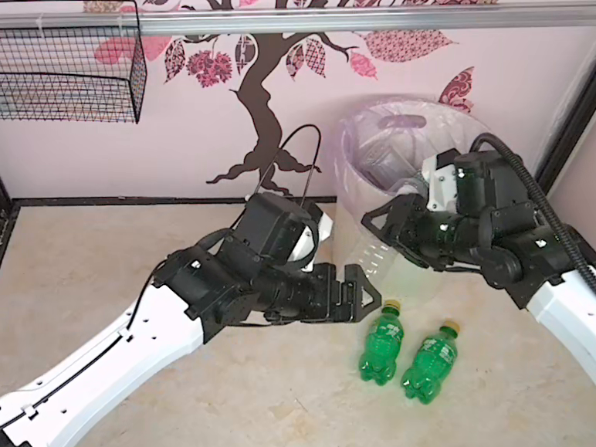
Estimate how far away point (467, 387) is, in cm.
95.3
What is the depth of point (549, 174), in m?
1.202
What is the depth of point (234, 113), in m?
1.118
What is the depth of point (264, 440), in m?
0.896
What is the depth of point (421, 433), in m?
0.908
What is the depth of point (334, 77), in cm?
106.4
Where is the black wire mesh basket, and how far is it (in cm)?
(68, 52), 95.0 cm
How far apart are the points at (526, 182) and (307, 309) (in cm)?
26.1
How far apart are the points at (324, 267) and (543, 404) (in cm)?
56.2
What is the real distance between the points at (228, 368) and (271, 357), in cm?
8.3
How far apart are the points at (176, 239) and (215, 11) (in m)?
0.448
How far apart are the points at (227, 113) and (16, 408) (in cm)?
80.8
